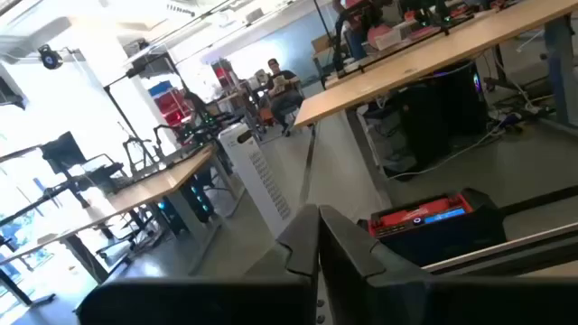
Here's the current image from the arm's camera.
Report the depth value at the spot at pixel column 75, row 70.

roughly 378 centimeters

Distance of the spot at pixel column 26, row 173 relative to the spot at pixel column 536, row 47?

roughly 552 centimeters

Of the spot at pixel column 435, row 60 and the spot at pixel column 26, row 173, which has the smaller depth?

the spot at pixel column 435, row 60

